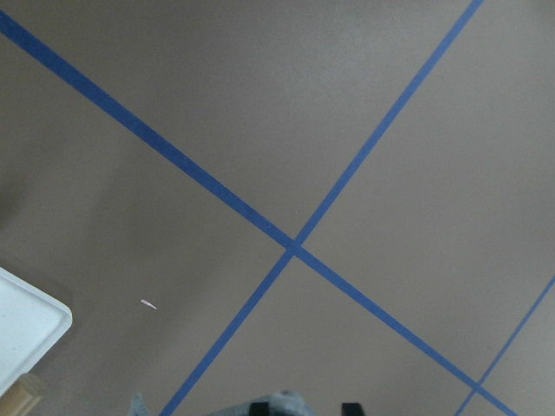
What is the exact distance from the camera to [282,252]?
1.160 feet

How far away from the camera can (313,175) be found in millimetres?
345

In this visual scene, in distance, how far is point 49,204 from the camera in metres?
0.263

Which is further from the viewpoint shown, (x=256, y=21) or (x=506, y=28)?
(x=506, y=28)

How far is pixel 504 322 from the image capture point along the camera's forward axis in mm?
545

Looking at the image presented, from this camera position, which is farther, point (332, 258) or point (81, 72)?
point (332, 258)

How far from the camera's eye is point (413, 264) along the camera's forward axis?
0.432m

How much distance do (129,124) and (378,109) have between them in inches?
8.24

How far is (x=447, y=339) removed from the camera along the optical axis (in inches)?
19.55

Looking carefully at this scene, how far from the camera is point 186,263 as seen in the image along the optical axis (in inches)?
12.47

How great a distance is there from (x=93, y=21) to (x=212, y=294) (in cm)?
21.4

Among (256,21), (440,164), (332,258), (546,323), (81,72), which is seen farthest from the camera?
(546,323)

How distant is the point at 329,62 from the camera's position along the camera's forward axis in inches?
12.70

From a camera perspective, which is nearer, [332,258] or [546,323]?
[332,258]

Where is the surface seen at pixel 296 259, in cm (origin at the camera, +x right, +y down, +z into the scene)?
(1.6, 4.4, 36.3)

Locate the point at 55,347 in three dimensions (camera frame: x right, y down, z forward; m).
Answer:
(-0.160, 0.099, 0.290)

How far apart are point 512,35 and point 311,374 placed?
39.8cm

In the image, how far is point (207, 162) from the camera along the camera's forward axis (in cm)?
30.2

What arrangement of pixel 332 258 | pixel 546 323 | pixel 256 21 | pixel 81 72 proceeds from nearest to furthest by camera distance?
pixel 81 72, pixel 256 21, pixel 332 258, pixel 546 323

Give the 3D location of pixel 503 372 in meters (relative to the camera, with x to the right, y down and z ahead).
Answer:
(0.326, 0.234, 0.580)

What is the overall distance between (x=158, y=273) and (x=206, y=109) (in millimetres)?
129

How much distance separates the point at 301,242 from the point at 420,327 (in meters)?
0.208

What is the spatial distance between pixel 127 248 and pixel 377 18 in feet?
0.882
